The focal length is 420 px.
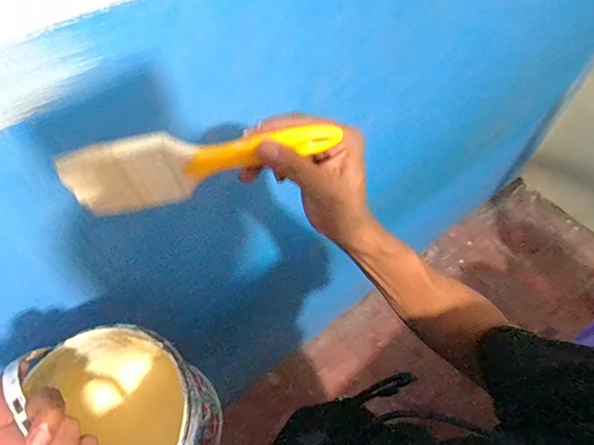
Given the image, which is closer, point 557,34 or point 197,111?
point 197,111

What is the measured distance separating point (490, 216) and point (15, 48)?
168.8 cm

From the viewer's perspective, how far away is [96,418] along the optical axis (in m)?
0.54

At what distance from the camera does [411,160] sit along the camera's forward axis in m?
1.77

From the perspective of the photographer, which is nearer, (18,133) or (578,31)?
(18,133)

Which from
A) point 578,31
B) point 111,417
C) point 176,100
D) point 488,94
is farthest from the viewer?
point 488,94

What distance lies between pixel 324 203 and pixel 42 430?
251 mm

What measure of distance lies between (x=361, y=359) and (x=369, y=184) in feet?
2.39

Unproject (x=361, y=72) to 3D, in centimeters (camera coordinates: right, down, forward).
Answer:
(24.7, -57.9, 160.6)

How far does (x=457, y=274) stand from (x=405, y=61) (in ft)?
2.74

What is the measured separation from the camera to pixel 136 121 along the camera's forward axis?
411mm

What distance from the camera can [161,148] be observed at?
0.983ft

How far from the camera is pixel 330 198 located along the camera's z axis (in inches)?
12.56

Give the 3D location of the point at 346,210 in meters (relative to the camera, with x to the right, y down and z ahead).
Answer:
(0.039, -0.010, 0.328)

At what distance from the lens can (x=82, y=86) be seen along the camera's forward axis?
353 mm

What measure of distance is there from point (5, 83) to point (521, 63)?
1.50 meters

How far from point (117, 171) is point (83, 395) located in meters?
0.37

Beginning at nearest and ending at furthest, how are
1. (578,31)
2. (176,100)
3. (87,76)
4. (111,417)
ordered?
(87,76)
(176,100)
(111,417)
(578,31)

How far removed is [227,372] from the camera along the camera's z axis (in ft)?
3.87

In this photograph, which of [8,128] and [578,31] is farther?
[578,31]

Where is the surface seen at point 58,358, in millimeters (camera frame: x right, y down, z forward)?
(-250, 143, 438)

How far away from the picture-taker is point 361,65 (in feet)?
5.19

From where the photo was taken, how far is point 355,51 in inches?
60.22
